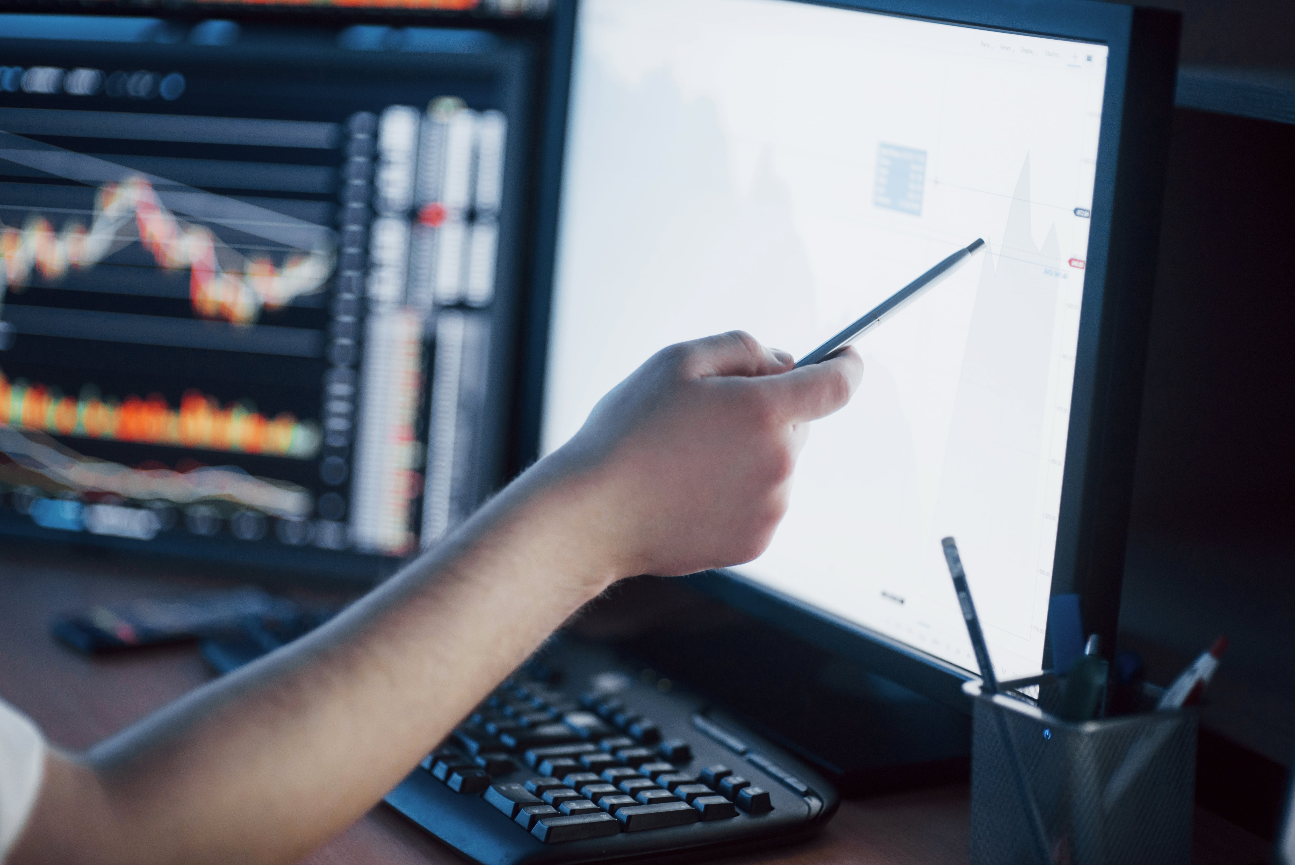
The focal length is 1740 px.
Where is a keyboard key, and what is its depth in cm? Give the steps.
Position in the image: (575, 828)
Opposite edges: (531, 831), (619, 824)
Apparent size = sqrt((619 - 531)^2 + (831 - 824)^2) = 88 px
Actual size ≈ 3.6 cm
Depth = focal length * actual size / apparent size = 1740 * 3.6 / 88 = 71.2 cm
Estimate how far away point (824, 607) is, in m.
0.839
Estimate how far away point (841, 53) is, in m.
0.812
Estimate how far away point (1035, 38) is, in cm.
72.0
